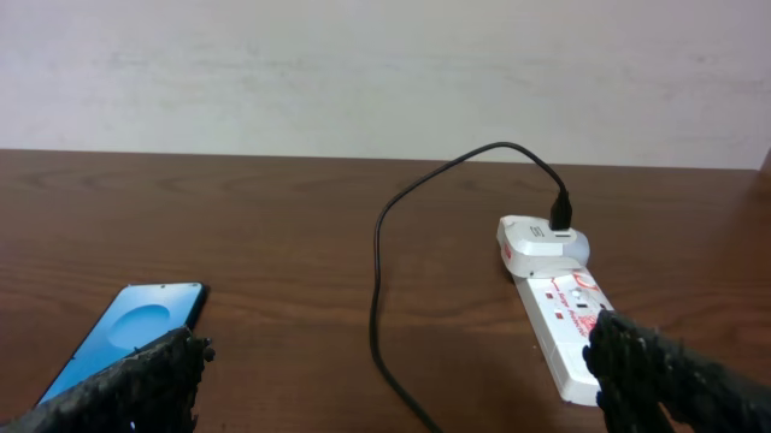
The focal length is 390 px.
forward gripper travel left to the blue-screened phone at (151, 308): 18.9cm
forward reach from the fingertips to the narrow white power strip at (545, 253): 21.3cm
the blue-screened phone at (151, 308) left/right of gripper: left
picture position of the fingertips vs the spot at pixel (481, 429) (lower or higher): higher
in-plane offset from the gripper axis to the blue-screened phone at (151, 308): 19.4cm to the left, 13.5cm down
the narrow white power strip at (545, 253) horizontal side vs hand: right
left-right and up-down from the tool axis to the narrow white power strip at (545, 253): 13.5cm to the right, 9.4cm down
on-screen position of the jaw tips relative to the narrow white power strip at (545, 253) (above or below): below
